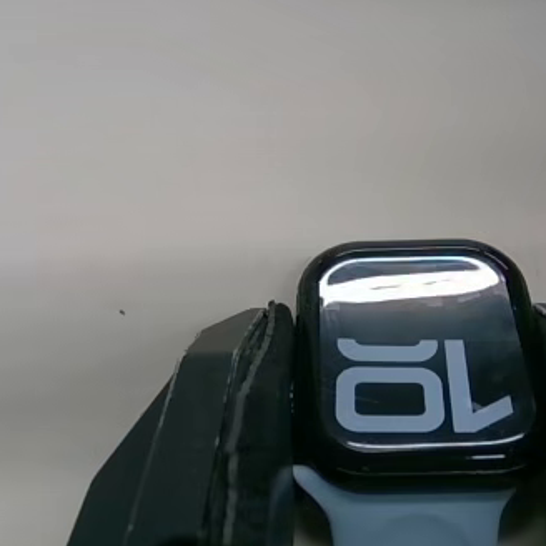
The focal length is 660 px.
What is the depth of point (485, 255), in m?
0.10
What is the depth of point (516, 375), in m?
0.09
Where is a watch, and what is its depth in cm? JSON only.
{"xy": [413, 392], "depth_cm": 8.8}
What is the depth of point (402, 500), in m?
0.08
